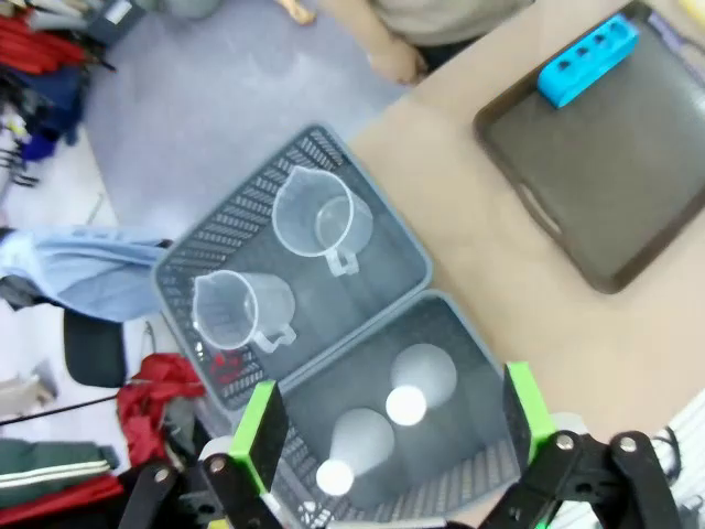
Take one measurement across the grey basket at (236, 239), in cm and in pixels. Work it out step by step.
Real span ≈ 32.5 cm
Edge pixels: (180, 345), (382, 195)
Apparent span = √((382 − 180)² + (345 − 195)²) = 252 px
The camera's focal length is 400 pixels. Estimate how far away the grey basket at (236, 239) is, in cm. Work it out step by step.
Distance from the camera = focal length × real span ÷ apparent span = 400 × 32.5 ÷ 252 = 51.6 cm
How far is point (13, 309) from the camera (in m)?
1.26
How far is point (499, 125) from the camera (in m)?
0.48
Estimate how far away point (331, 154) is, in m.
0.50
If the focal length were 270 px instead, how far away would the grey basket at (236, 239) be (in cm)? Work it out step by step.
Distance from the camera = focal length × real span ÷ apparent span = 270 × 32.5 ÷ 252 = 34.8 cm
